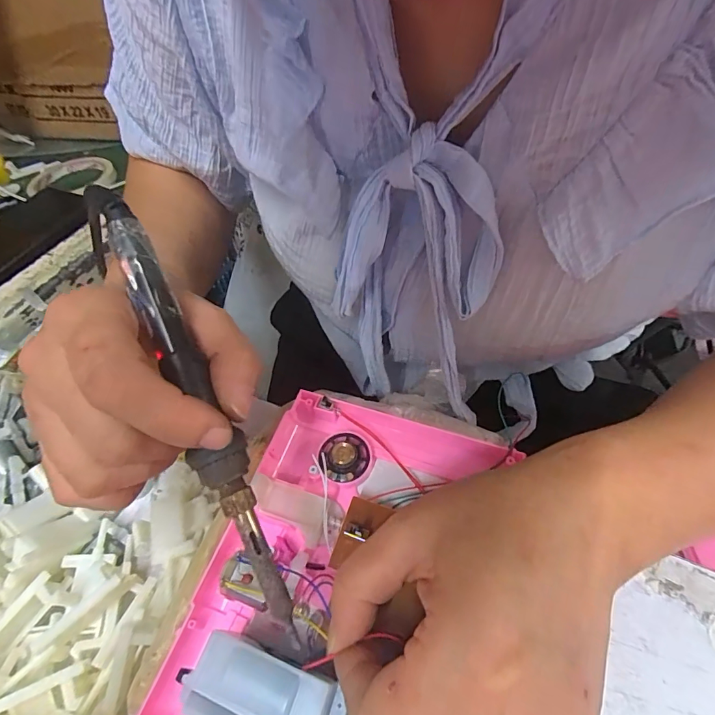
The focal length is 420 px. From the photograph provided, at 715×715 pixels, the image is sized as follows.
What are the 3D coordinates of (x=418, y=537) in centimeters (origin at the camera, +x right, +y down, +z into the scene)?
(2.2, 6.5, 15.1)

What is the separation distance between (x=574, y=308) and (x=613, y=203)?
0.06 metres

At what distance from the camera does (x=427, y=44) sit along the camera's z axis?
0.597 ft

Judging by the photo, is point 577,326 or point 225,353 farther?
point 577,326

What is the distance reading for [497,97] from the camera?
0.17m

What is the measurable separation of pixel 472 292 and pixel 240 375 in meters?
0.13

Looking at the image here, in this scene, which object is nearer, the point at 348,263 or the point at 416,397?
the point at 348,263

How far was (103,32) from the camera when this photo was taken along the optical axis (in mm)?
478

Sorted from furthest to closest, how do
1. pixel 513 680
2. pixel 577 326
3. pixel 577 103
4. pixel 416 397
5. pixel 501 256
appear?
pixel 416 397
pixel 577 326
pixel 501 256
pixel 577 103
pixel 513 680

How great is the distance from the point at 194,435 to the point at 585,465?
0.486 feet

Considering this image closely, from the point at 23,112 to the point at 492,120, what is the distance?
68.3 centimetres

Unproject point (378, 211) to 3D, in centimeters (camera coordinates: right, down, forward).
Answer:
(1.0, -7.1, 20.3)

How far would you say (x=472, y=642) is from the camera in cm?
11.4

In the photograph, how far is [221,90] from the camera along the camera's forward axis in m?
0.23

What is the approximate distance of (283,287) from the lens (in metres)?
0.60

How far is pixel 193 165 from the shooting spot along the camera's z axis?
296mm

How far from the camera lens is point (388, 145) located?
0.667 feet

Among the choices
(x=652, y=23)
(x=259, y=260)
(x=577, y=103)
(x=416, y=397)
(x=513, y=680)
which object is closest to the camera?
(x=513, y=680)

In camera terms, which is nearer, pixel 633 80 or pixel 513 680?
pixel 513 680

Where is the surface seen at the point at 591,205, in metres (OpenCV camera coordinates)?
(0.100, -0.065, 0.178)

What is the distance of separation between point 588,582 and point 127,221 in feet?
0.71

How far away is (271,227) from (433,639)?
238mm

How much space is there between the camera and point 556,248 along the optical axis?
18.8 cm
